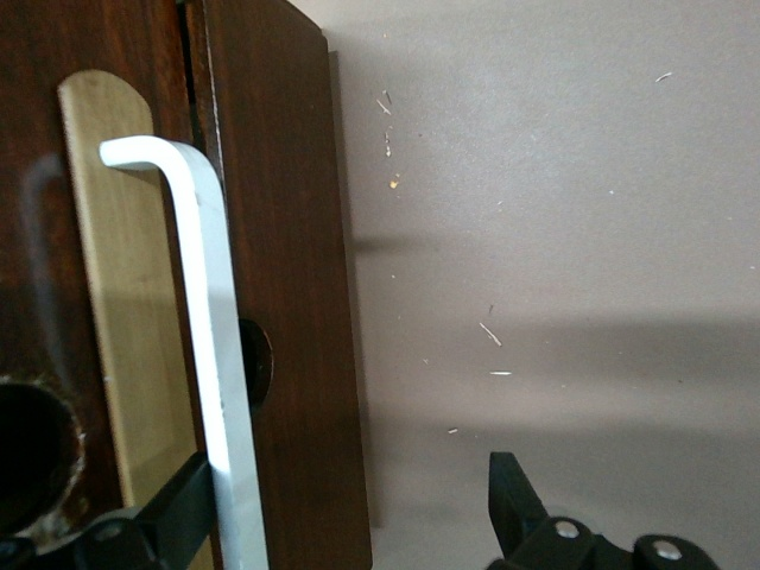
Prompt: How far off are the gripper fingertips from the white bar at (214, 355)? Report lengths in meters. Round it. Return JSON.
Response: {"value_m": 0.07}

